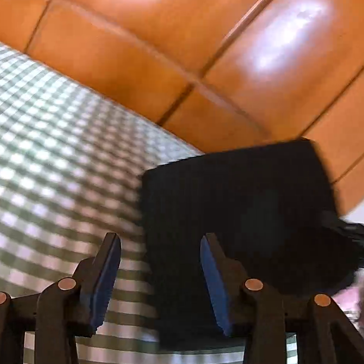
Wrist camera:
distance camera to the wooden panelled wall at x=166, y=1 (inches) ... 15.8
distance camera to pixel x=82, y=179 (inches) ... 11.5
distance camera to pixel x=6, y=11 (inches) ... 12.6
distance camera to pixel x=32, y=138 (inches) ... 10.8
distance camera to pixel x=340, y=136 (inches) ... 28.5
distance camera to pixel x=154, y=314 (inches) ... 8.9
